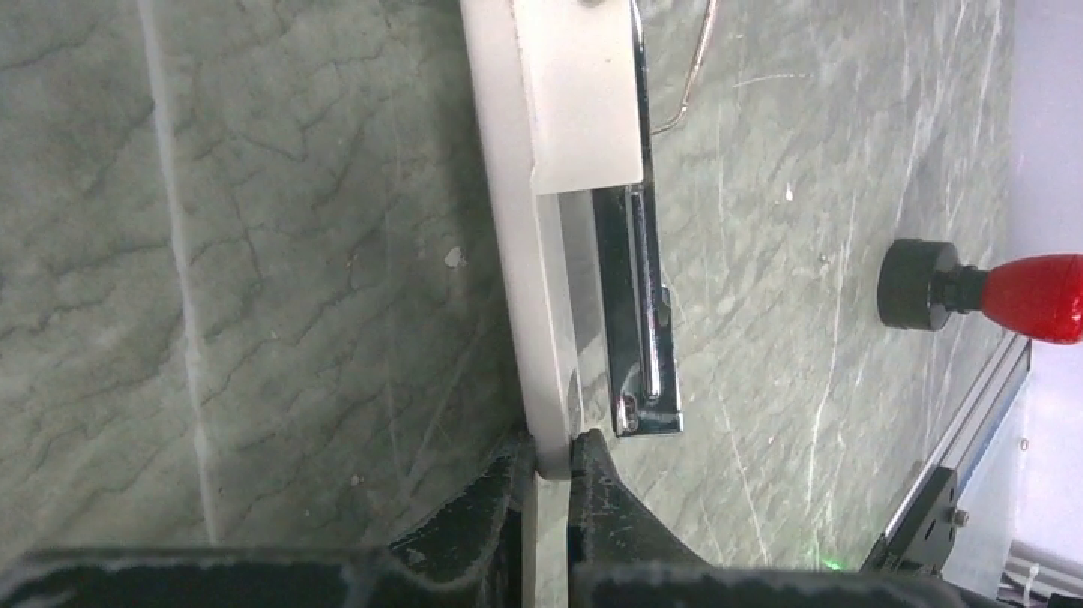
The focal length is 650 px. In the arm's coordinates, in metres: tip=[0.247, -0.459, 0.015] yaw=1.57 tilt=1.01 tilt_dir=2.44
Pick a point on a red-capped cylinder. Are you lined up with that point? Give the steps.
Red-capped cylinder: pixel (1041, 291)
Going straight down, the gripper lands at: (532, 431)
Error right in the image ~ 0.206 m
Error up in the image ~ 0.027 m
Image right, in the arm's axes = (cos(yaw), sin(yaw)) = (cos(1.57), sin(1.57)) = (0.001, 1.000)
Image up, in the arm's axes = (-sin(yaw), cos(yaw)) = (-1.000, 0.001)
Move = error right * image right + error up * image up = 0.206 * (0.001, 1.000) + 0.027 * (-1.000, 0.001) = (-0.027, 0.206) m
Target = tip + move = (0.247, -0.459) + (-0.027, 0.206) = (0.220, -0.253) m
Length of the move = sqrt((-0.027)**2 + 0.206**2) = 0.208 m
Lined up (within 0.02 m)? 0.208 >= 0.02, so no
